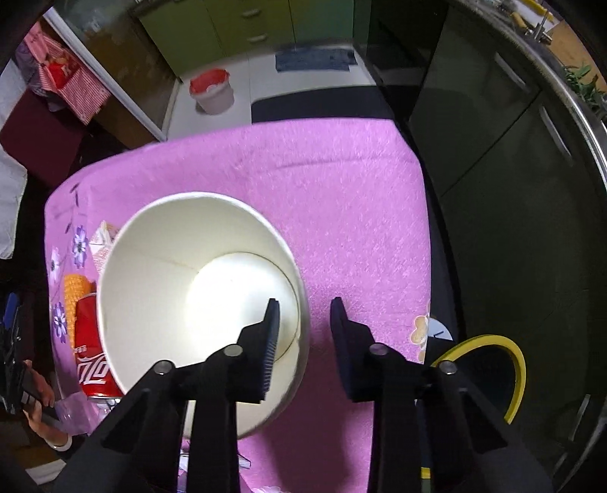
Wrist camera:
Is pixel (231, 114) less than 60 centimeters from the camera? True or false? false
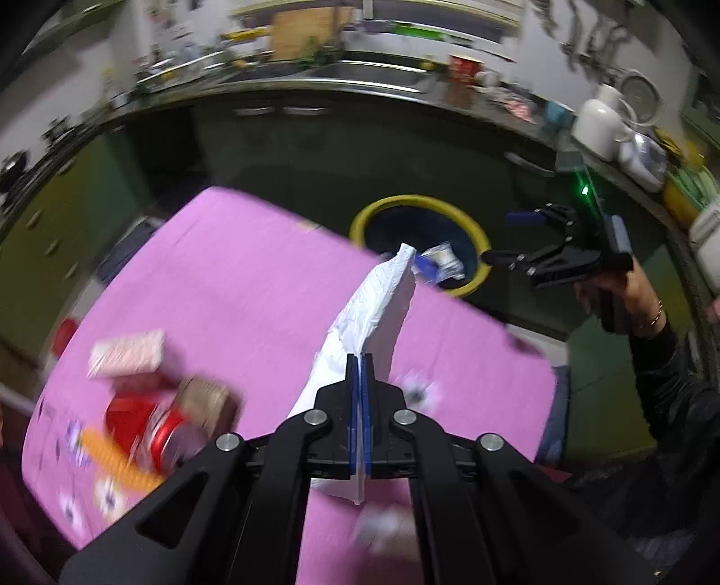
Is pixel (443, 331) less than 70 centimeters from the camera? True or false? true
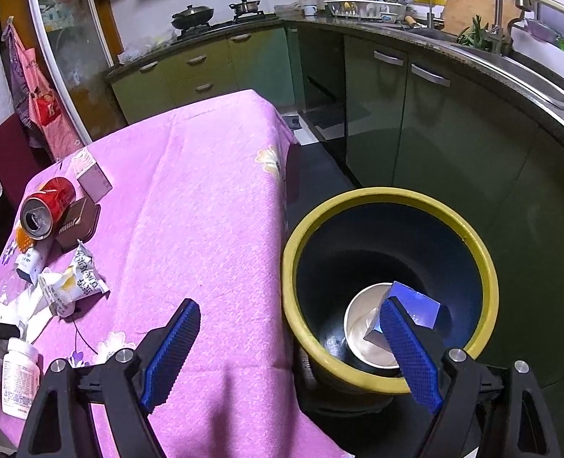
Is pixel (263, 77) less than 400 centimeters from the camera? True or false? true
